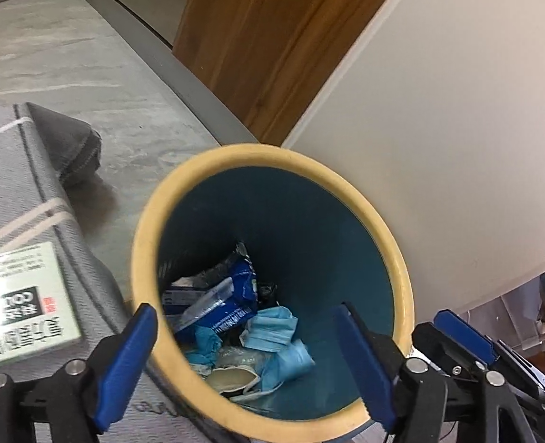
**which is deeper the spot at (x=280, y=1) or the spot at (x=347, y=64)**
The spot at (x=280, y=1).

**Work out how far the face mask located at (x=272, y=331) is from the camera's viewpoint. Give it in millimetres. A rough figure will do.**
~370 millimeters.

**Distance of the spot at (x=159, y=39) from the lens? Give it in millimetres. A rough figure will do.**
~609 millimeters.

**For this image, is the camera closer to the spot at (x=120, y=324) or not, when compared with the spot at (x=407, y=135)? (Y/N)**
Y.

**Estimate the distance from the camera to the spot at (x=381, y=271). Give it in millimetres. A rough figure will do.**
~296 millimeters.

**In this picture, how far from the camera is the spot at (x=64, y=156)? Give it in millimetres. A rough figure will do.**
~293 millimeters.

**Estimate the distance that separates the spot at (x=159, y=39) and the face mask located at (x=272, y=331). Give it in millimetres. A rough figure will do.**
~720 millimeters.

